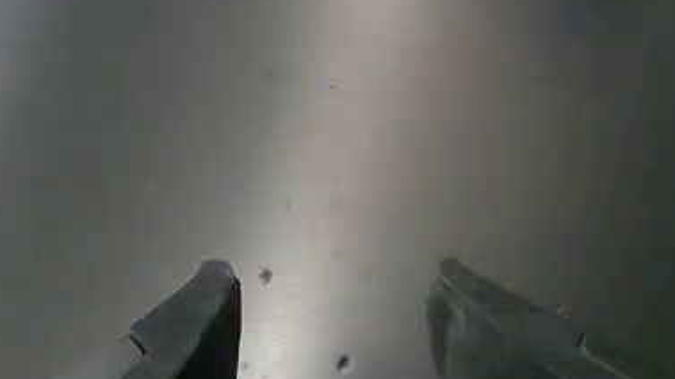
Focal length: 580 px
In this image, the depth of the point at (x=146, y=63) is roughly 27.0 cm.
Measured point to point, the point at (x=146, y=63) and the point at (x=652, y=16) are 22.6 cm apart.
As far as I can tell, the point at (x=202, y=45) is 27.2 cm from the camera.
The distance separating the point at (x=649, y=321) and the point at (x=202, y=45) is roughly 21.6 cm.
